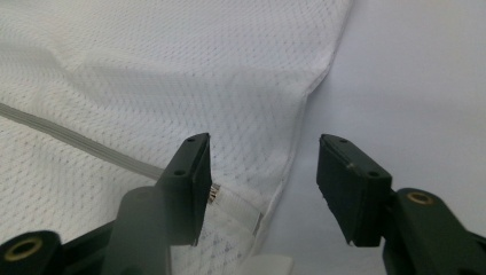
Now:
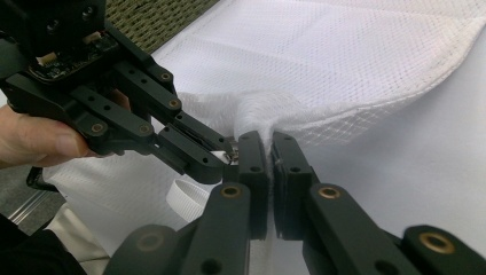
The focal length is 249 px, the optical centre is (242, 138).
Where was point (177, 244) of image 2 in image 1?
on the gripper
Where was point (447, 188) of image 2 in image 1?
[352, 87]
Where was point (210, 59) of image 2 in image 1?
out of view
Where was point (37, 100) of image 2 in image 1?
out of view
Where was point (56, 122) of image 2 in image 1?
out of view
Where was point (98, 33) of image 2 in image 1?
out of view
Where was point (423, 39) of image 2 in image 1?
out of view
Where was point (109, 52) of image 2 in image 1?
out of view
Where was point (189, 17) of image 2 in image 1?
out of view
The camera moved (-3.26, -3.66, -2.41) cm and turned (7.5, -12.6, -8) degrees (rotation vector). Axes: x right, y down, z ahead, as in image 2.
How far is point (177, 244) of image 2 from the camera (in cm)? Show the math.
Same point in image 1: it moves with the camera, so can't triangulate
Estimated depth ≈ 5.5 cm
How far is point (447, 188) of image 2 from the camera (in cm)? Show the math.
Same point in image 1: (352, 87)
Lens distortion: small
Without the rotation = (352, 87) rotated by (-7.5, 12.6, 8) degrees = (428, 137)
Parallax in y = 137 - 188 = -51 px
Pixels from centre = 137 - 138 = -1 px
Depth = (focal length × move down - pixels from centre × move ahead) / parallax = (249 × (-3.66) - (-1) × (-2.41)) / (-51) = (-911.34 - 2.41) / (-51) = -913.75 / (-51) = 17.9 cm
